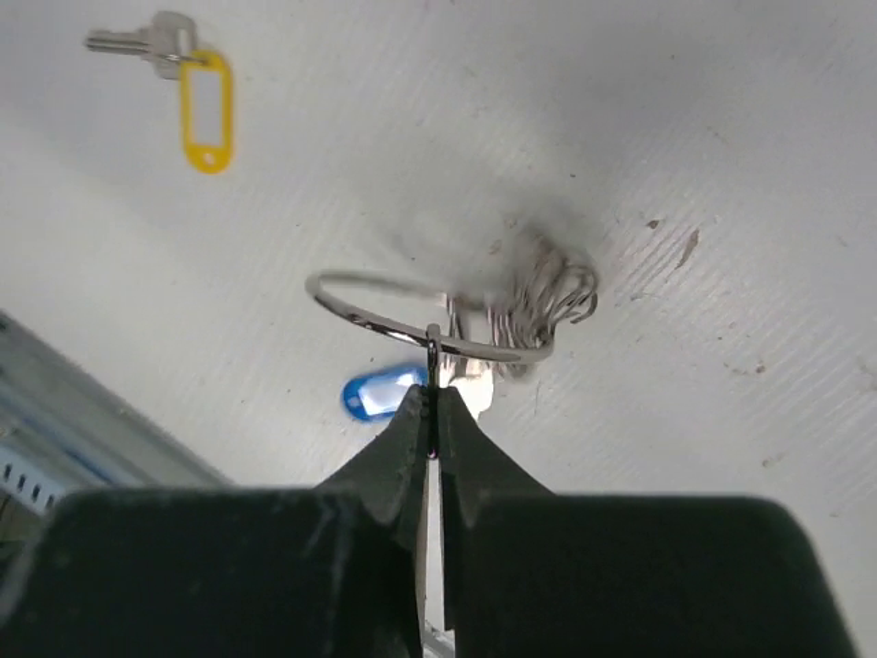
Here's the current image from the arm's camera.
true length of the yellow tag	5 cm
camera range to the yellow tag	22 cm
